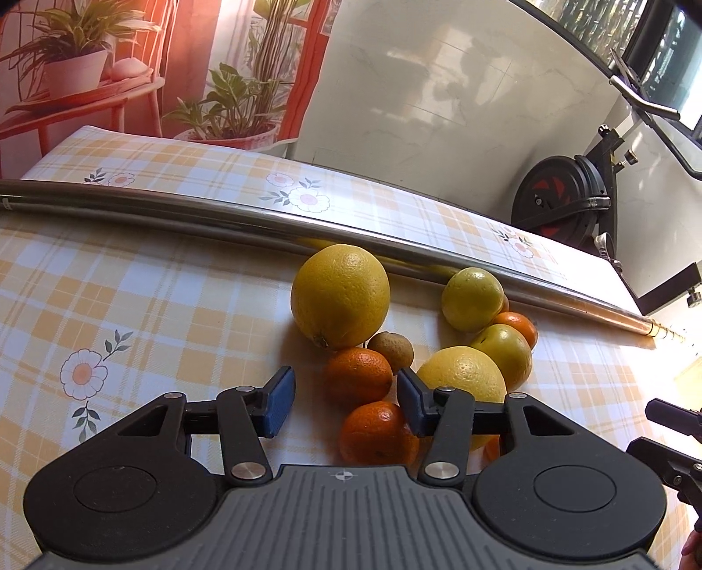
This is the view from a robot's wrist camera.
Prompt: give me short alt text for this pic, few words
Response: Black gripper facing a cluster of fruit

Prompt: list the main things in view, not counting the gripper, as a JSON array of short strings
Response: ["large yellow fruits", "orange fruits", "green-yellow fruits", "small brown round item", "long metal pipe", "checked floral cloth", "potted plants", "black exercise machine"]

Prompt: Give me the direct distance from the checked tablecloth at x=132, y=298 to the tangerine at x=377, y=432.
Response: 16.2 centimetres

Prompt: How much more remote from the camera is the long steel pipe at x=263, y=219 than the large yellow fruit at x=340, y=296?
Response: 5.2 centimetres

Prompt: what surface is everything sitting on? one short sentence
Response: A flat surface covered with a yellow and white checked cloth with a flower print.

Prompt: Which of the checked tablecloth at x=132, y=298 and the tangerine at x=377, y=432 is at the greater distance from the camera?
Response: The checked tablecloth

